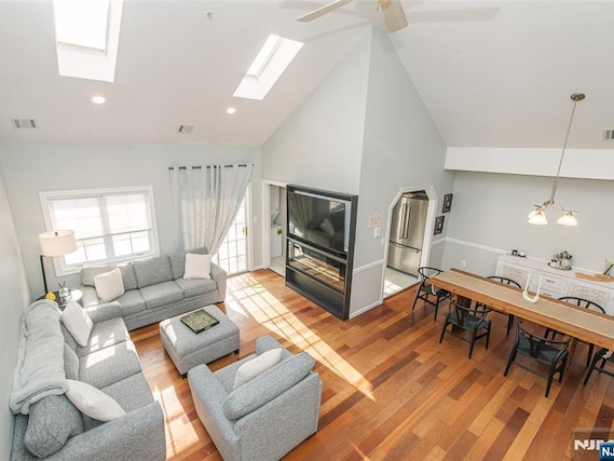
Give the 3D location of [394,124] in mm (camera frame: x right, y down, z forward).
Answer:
(1355, -1654, 4762)

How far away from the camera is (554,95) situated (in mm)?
4012

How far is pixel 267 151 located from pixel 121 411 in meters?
5.02

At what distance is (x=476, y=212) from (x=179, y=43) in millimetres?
6107

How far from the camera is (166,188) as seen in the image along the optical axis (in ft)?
17.4

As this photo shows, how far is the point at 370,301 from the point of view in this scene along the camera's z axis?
17.9ft

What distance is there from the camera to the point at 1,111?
3302mm

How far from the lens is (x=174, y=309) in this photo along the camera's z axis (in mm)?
4855

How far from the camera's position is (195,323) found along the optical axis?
12.9ft

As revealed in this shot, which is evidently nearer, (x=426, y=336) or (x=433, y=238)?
(x=426, y=336)

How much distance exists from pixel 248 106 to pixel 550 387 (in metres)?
5.61

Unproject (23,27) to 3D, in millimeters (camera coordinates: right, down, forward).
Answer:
(-2472, -1766, 2510)

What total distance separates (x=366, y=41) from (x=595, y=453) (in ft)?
17.0

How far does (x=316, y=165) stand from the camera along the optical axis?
5.16 metres

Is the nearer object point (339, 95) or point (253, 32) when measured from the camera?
point (253, 32)

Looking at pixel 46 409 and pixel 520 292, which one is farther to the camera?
pixel 520 292

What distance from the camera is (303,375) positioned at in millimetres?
2724

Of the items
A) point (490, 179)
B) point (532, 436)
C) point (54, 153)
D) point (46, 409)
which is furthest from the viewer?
point (490, 179)

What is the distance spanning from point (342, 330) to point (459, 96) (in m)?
4.05

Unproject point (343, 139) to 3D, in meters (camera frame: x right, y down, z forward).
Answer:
(0.55, -1.38, 4.59)

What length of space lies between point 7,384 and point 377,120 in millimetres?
4889

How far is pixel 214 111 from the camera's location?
457 centimetres

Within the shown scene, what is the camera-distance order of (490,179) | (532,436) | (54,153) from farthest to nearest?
(490,179) > (54,153) > (532,436)
